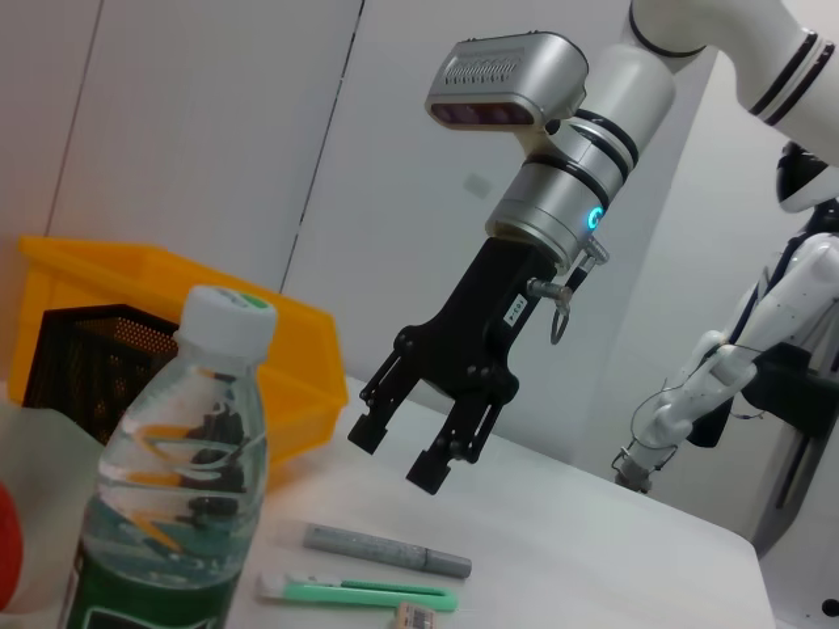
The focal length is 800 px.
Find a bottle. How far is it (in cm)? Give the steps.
Pixel: (173, 507)
Endpoints: (105, 449), (264, 486)
Size in the image = √((264 - 105)² + (486 - 449)²) = 163 px
Real size ≈ 5.5 cm
Distance = focal length · real size / size in the image = 800 · 5.5 / 163 = 27.0 cm
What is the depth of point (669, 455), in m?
1.981
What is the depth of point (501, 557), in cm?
57.6
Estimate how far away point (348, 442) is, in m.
0.711
